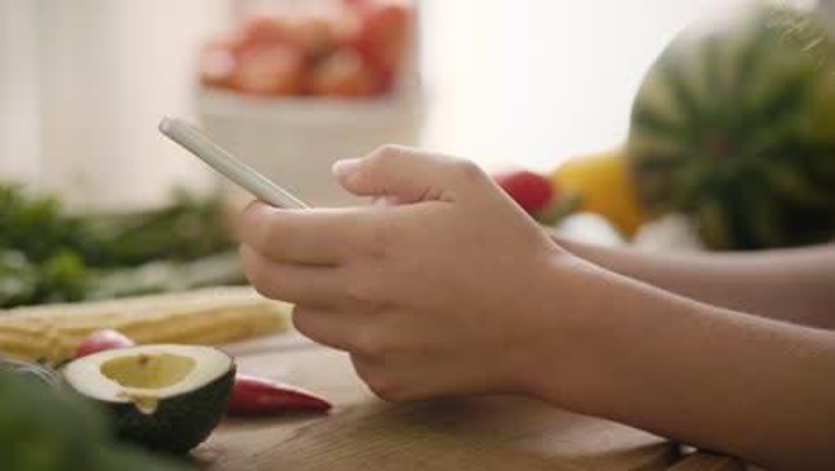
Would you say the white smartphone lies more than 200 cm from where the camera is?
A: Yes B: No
B

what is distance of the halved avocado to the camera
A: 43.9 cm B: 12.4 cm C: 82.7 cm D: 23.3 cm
C

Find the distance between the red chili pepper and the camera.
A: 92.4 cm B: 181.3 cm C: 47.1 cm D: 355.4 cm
A

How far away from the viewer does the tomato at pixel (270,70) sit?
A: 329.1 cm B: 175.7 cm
B

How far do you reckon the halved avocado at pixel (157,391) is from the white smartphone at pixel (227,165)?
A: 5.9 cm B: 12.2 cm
B

